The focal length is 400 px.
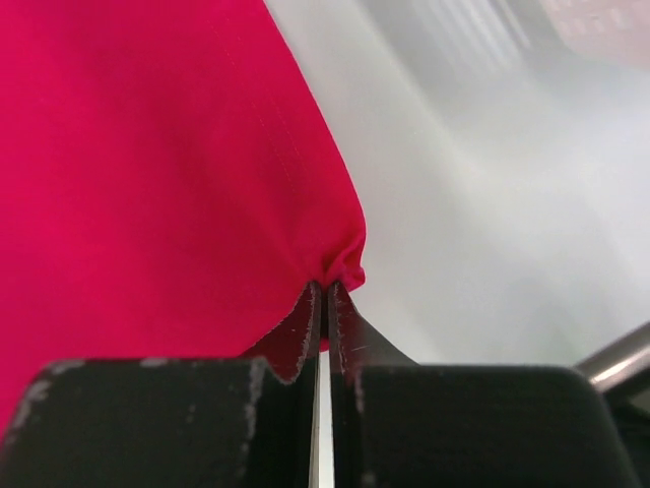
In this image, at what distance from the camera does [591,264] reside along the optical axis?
7.50 inches

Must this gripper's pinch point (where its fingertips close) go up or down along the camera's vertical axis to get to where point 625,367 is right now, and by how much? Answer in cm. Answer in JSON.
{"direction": "down", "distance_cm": 4.5}

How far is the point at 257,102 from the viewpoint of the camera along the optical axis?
0.534 feet

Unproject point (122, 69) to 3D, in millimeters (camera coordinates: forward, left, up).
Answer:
(160, 84, 72)

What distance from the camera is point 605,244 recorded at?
0.616 feet

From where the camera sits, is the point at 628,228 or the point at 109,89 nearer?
the point at 109,89

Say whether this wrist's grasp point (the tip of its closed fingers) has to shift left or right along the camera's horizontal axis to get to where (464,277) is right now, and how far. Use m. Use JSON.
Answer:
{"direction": "right", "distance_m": 0.067}

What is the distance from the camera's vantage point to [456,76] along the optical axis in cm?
16.8

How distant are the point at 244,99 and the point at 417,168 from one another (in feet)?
0.264

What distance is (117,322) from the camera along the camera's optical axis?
0.625ft

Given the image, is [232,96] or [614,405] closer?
[232,96]

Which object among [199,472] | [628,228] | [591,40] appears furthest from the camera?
[628,228]

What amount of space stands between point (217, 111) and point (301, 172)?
0.139 feet

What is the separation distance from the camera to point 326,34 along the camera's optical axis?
164 mm

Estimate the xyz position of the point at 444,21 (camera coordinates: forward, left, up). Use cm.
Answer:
(16.2, -4.7, 9.2)

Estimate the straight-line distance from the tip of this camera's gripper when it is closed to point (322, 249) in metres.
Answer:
0.023

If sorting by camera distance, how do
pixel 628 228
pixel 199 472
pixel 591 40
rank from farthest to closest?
pixel 628 228, pixel 591 40, pixel 199 472

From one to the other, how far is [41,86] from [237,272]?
111 mm

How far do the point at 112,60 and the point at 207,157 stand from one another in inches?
2.07

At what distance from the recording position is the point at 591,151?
0.176 m

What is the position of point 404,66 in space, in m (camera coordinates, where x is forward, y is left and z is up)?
(0.167, -0.032, 0.076)

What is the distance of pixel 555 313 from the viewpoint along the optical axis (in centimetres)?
19.8

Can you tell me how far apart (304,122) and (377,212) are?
0.052m

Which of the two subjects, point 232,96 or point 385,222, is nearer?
point 232,96

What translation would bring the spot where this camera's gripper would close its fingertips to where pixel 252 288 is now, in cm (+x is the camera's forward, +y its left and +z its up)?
(3.5, 3.5, -0.2)

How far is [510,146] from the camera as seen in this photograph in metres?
0.176

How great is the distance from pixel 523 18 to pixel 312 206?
11.6 centimetres
